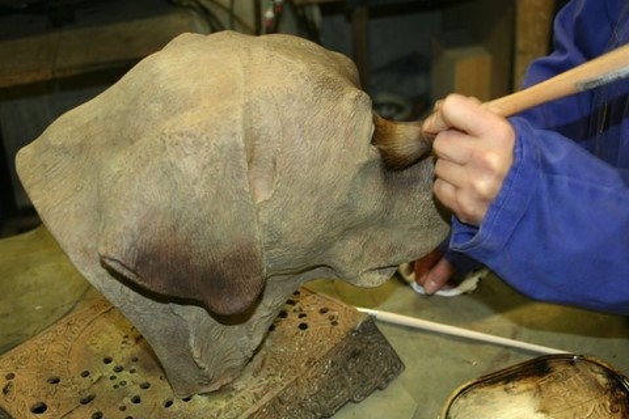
Operator: Find the depth of the labrador bust sculpture seen at 226,193. A rough figure will do. Don't use digits.
Robot: seventy-seven centimetres
Operator: What's the z-distance of the brush bristles from the camera? A rough figure will do. Don't use digits.
Robot: eighty-four centimetres
Operator: From where this photo was taken, how far away is point 205,168? A rough figure will do. Don't use digits.
Robot: seventy-six centimetres
Operator: The labrador bust sculpture seen at 226,193 and the brush bristles seen at 399,142: distance? A rough figure will do. Don't use digits.
Robot: fourteen centimetres
Operator: camera to point 172,314 distance pls
A rough figure will do. Don't use digits.
Robot: eighty-six centimetres
Operator: distance from camera to point 152,224? A rough figure will do. Don't use digits.
Robot: seventy-seven centimetres
Operator: Need depth of point 203,244 from the camera. A rough figure will do. Don't use digits.
Robot: seventy-eight centimetres
